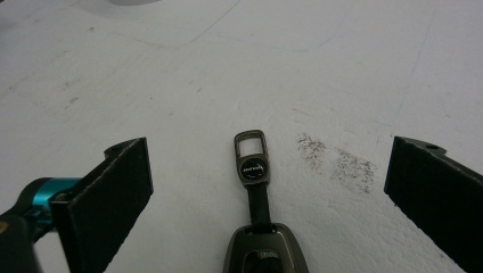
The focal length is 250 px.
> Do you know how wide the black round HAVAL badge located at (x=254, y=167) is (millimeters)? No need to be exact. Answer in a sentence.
It measures about 15 mm.
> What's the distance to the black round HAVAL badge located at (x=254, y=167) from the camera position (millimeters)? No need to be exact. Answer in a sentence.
That's 152 mm.
